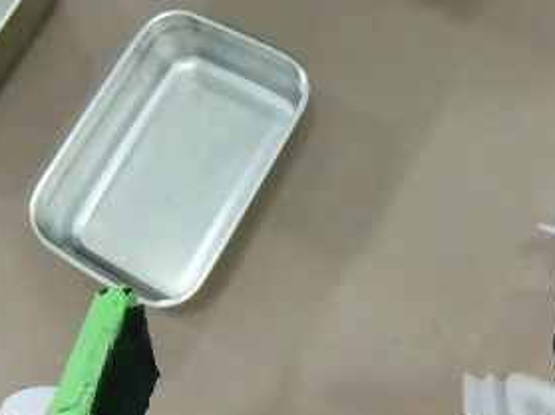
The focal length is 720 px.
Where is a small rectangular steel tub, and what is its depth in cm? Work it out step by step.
Location: (148, 189)
Edges: (89, 107), (249, 200)
Size in the image = √((249 - 89)² + (200 - 107)²) = 185 px
Real size ≈ 12.6 cm
Depth = focal length · real size / size in the image = 720 · 12.6 / 185 = 49.0 cm
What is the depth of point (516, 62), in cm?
52.8
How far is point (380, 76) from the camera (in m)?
0.525
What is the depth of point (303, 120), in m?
0.514
